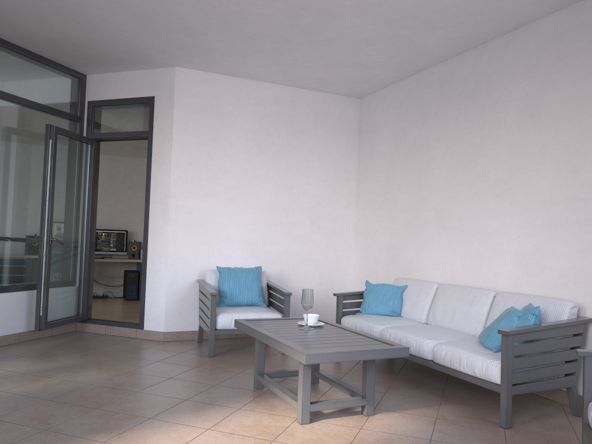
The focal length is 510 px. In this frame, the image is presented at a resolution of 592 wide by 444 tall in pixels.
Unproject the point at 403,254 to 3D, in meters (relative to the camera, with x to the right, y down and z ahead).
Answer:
(1.14, 0.35, 5.45)

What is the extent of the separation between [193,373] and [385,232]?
8.81 feet

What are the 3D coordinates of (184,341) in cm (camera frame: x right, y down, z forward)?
(-117, 125, 536)

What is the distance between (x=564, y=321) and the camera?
133 inches

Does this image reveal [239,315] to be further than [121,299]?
No

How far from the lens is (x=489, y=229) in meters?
4.37

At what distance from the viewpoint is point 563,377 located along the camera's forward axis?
132 inches

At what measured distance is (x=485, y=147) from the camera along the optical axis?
4.47m

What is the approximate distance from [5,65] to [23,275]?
2044mm

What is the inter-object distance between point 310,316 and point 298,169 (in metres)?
2.59

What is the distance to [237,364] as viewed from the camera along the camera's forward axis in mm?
4482

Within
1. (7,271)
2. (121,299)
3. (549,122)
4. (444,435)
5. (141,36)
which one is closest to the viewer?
(444,435)

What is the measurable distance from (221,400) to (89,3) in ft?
10.4

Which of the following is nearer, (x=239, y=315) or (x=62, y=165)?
(x=239, y=315)

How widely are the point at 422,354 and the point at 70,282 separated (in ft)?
12.2

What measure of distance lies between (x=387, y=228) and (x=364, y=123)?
140 centimetres

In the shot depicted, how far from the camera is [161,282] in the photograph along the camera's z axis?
5379 mm

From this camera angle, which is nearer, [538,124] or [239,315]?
[538,124]

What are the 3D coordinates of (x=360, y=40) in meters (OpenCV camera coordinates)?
(0.57, -1.62, 4.56)

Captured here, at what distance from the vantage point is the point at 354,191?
250 inches

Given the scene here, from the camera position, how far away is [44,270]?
4989 millimetres

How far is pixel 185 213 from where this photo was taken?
546 centimetres

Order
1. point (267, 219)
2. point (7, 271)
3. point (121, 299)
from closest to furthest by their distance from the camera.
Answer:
point (7, 271) → point (267, 219) → point (121, 299)
